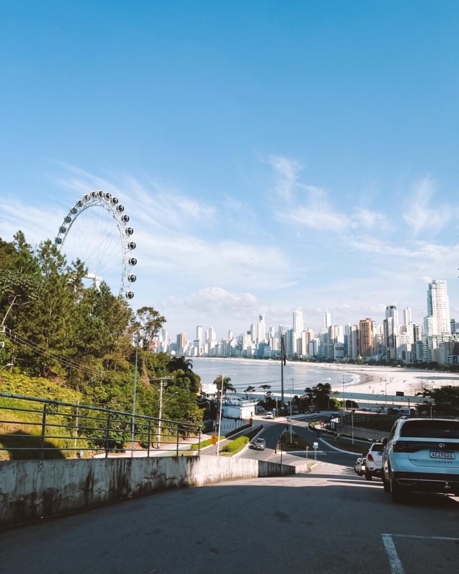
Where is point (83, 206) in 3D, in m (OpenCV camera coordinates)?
(-19.35, -10.71, 59.44)

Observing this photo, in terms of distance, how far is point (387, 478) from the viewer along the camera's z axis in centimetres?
973

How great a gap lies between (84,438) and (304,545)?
427cm

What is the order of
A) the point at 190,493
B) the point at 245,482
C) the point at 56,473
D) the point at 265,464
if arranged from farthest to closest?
the point at 265,464, the point at 245,482, the point at 190,493, the point at 56,473

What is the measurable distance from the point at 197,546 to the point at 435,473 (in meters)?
4.95

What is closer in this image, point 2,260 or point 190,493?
point 190,493

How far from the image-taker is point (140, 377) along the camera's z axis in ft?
208

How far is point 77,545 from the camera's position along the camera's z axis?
5.07 metres

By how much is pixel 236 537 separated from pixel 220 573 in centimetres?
131

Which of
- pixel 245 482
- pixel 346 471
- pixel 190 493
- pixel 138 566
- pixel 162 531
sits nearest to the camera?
pixel 138 566

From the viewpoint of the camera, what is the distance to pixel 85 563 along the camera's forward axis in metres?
4.44

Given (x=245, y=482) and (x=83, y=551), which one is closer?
(x=83, y=551)

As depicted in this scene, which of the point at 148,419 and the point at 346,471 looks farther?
the point at 346,471

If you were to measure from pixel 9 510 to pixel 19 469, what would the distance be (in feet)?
1.67

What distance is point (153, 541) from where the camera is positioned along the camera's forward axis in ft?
17.1

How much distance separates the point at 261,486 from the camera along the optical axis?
12.3 meters

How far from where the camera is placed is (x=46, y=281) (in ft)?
123

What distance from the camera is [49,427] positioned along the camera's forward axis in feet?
82.8

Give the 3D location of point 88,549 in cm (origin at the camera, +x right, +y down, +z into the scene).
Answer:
(-154, 287, 491)

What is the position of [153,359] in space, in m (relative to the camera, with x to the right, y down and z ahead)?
(-12.04, 11.55, 71.50)

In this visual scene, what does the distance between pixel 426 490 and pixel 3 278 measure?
3279cm

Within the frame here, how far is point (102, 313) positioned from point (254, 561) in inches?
2131

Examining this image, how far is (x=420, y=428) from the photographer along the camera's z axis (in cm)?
862
